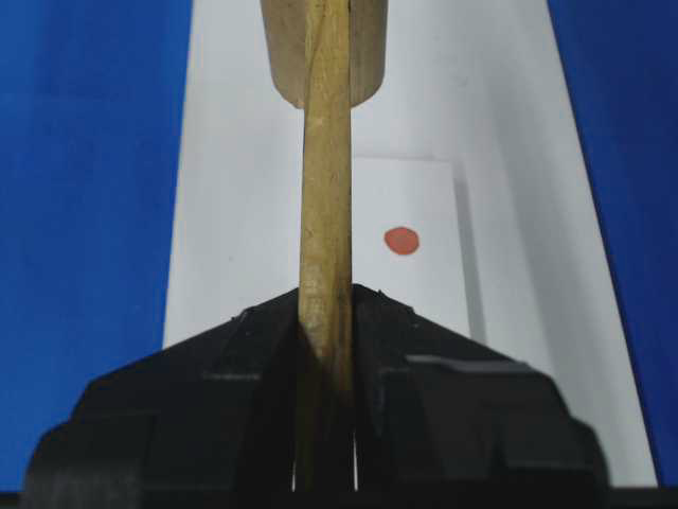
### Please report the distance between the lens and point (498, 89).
41.9 centimetres

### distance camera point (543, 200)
38.4 centimetres

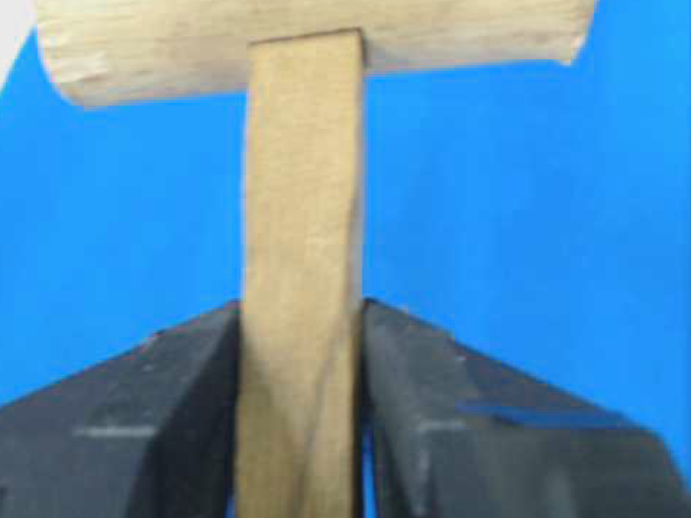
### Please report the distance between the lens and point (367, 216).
36.3 centimetres

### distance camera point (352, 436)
13.3 centimetres

